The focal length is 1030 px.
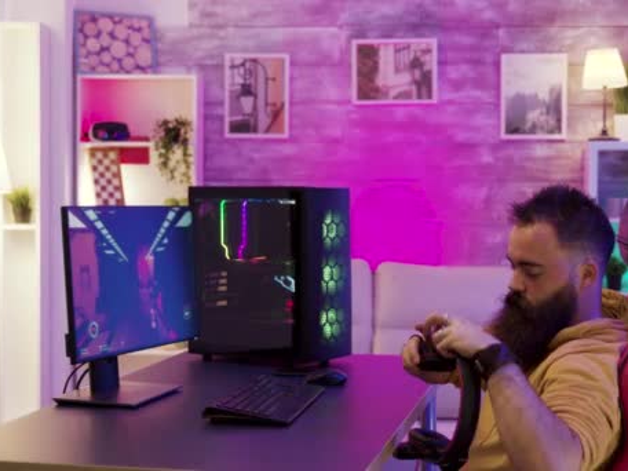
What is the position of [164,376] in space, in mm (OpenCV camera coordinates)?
(-379, 358, 2632)

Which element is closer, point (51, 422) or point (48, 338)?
point (51, 422)

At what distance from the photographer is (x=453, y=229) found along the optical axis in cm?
565

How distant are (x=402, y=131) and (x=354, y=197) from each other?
1.47ft

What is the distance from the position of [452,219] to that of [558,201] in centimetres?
364

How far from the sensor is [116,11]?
226 inches

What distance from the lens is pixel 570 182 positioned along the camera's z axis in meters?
5.59

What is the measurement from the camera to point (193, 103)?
18.3ft

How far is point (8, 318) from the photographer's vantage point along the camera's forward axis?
217 inches

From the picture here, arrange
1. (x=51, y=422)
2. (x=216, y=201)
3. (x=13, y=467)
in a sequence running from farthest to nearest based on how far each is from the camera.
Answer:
1. (x=216, y=201)
2. (x=51, y=422)
3. (x=13, y=467)

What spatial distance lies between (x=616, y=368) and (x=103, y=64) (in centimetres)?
440

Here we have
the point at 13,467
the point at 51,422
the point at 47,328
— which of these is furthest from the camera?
the point at 47,328

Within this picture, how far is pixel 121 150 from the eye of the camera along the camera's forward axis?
18.8ft

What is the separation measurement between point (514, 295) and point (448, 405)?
2504 mm

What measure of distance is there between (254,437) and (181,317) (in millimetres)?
653

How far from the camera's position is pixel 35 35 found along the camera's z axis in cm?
541

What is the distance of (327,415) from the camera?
2148mm

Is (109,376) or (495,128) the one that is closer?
(109,376)

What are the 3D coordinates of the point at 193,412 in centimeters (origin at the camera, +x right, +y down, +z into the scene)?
(-25, 37, 216)

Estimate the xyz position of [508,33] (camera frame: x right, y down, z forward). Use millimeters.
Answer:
(1057, -1095, 5587)

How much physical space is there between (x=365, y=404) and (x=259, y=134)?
11.6 feet

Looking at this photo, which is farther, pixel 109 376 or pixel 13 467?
pixel 109 376

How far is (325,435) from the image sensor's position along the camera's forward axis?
6.39ft
